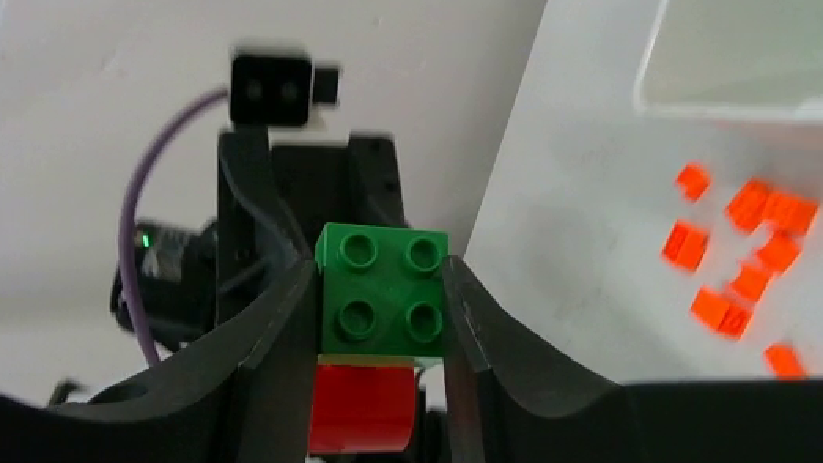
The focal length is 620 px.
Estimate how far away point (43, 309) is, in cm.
72.4
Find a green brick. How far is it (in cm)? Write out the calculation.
Position in the image: (381, 309)
Edges: (380, 356), (382, 227)
Size in the image = √((382 − 380)² + (356 − 227)²) = 129 px
Real size ≈ 3.0 cm
Distance = focal length × real size ÷ size in the image = 620 × 3.0 ÷ 129 = 14.4 cm
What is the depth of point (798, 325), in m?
0.27
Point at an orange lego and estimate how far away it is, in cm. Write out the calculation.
Position in the image: (686, 243)
Edges: (676, 264), (695, 226)
Size in the image = √((695 − 676)² + (264 − 226)²) = 42 px
Real size ≈ 2.3 cm
Distance = focal length × real size ÷ size in the image = 620 × 2.3 ÷ 42 = 34.0 cm
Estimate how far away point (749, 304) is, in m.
0.30
